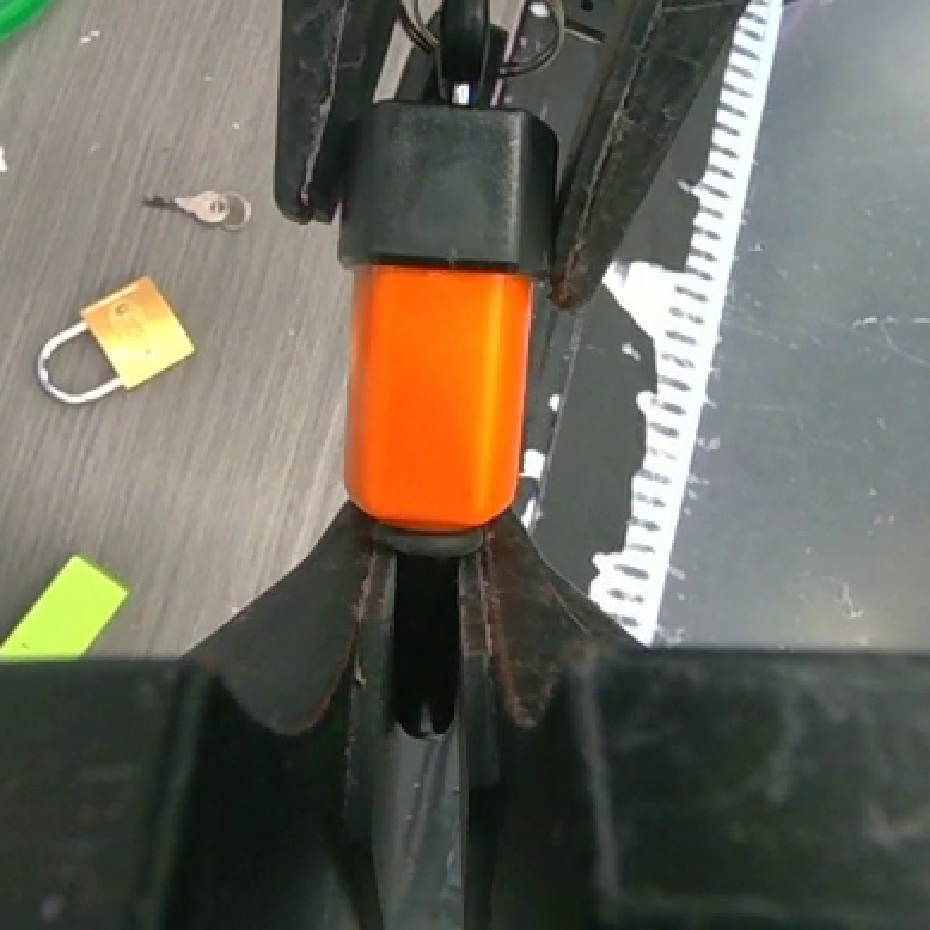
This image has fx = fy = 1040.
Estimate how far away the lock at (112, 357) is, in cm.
41.1
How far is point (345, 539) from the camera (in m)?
0.108
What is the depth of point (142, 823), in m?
0.035
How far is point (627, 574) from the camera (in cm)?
45.7
